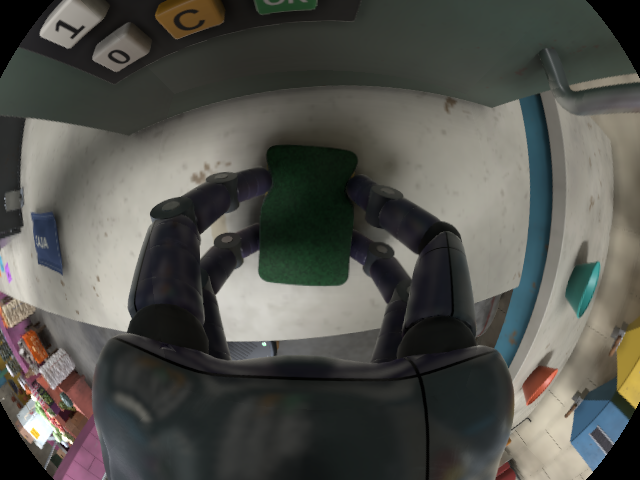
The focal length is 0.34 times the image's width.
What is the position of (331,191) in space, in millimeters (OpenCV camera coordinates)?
(7, -31, 137)

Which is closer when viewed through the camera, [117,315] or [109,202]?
[109,202]

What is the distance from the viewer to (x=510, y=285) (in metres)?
0.207

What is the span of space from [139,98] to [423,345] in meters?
0.193

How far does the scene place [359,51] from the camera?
0.091 metres

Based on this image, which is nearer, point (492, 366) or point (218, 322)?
point (492, 366)

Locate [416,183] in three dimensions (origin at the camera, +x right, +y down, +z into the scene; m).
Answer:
(0.084, -0.049, 0.170)

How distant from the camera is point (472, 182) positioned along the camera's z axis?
17.3cm

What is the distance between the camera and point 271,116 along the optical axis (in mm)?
151

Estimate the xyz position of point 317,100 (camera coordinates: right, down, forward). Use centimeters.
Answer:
(-0.2, -11.3, 15.0)

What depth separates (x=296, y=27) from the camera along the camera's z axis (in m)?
0.067

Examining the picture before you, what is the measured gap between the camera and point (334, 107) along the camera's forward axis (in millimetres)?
152

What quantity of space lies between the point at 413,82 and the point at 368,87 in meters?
0.039

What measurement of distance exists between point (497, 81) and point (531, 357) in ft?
1.828

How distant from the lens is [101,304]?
178 mm

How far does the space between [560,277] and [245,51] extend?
0.549 metres

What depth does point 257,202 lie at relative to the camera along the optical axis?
0.166 meters

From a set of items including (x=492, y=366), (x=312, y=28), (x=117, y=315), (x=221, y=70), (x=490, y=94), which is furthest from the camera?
(x=117, y=315)

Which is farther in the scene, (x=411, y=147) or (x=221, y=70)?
(x=411, y=147)

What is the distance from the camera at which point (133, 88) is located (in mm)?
72

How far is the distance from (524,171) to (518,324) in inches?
15.08

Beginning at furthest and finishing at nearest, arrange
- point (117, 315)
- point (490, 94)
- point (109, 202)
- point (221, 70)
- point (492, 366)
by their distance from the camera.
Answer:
point (117, 315) > point (109, 202) > point (490, 94) > point (221, 70) > point (492, 366)

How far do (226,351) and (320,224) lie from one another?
9.4cm
